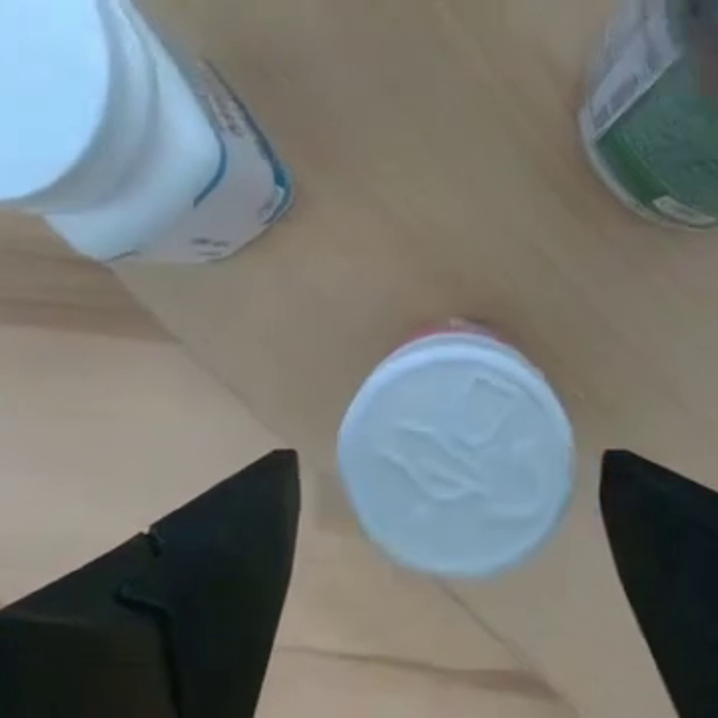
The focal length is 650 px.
Right now, the white-capped bottle is 0.6 centimeters from the gripper tips.
